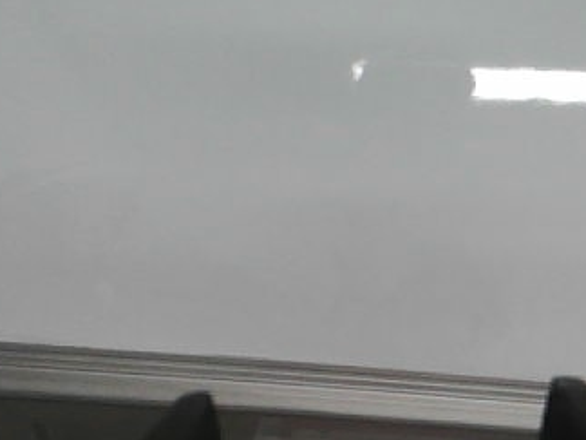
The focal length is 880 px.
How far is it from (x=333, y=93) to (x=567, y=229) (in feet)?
0.301

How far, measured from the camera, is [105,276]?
0.324m

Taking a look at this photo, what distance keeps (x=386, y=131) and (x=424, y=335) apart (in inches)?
2.93

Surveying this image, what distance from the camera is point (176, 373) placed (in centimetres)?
32.6

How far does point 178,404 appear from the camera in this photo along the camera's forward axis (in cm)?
11.2

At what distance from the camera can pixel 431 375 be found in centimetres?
31.5

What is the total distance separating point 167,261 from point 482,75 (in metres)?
0.127

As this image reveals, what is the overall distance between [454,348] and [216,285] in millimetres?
88

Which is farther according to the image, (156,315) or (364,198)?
(156,315)

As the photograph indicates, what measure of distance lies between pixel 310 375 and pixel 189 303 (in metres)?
0.050

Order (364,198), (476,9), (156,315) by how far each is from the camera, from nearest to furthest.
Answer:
(476,9)
(364,198)
(156,315)

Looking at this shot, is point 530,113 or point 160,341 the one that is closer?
point 530,113

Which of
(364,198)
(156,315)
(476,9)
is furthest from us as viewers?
(156,315)

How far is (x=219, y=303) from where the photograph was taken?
12.60 inches

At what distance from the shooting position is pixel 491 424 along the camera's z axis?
0.308m

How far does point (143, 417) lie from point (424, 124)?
149 millimetres

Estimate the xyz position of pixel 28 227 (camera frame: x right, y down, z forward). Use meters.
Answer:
(-0.092, 0.002, 0.324)

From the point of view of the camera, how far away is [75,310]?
1.079 feet

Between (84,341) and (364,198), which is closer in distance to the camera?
(364,198)

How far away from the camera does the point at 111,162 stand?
0.314 metres

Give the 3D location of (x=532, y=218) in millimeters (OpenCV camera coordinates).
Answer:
(81, -1, 295)

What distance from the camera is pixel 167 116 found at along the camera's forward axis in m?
0.307

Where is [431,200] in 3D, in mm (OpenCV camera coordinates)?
(47, -7, 299)
